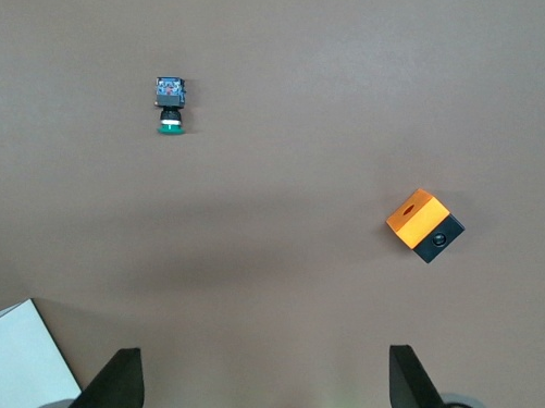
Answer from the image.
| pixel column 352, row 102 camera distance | 612 millimetres |
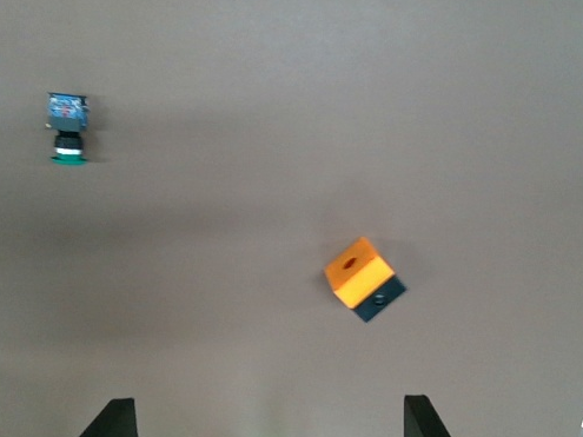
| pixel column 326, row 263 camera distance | 637 millimetres |
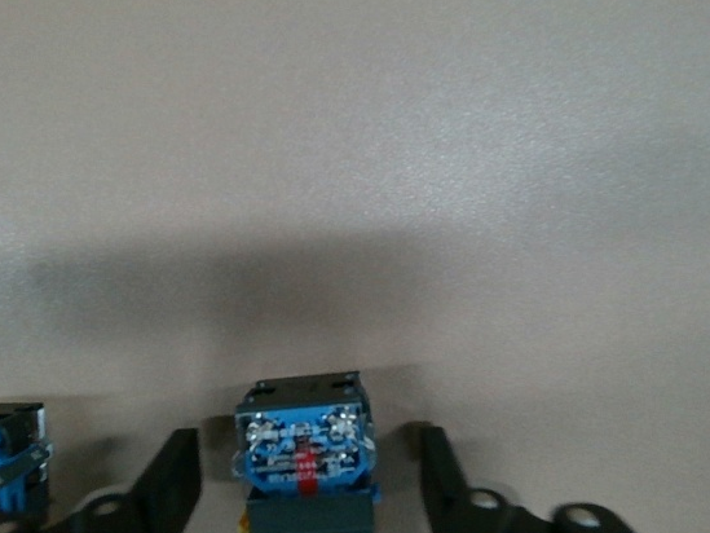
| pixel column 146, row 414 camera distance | 156 millimetres |
